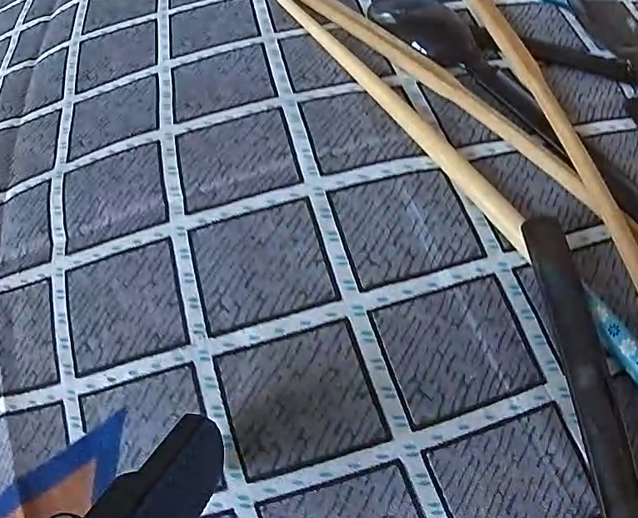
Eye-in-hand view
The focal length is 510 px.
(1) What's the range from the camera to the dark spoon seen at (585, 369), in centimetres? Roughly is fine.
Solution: 11 cm
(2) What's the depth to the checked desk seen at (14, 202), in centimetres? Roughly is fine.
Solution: 16 cm
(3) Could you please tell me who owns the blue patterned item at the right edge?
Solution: The photo can't show who owns it
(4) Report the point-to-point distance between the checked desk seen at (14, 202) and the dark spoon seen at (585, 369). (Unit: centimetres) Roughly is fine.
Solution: 19 cm
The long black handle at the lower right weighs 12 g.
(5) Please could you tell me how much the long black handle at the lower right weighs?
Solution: 12 g
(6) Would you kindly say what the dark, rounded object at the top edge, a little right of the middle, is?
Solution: A black spoon
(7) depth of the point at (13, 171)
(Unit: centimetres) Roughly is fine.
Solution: 17 cm
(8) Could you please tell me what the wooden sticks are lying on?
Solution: The wooden sticks are lying on a grey checked surface with pale lines.
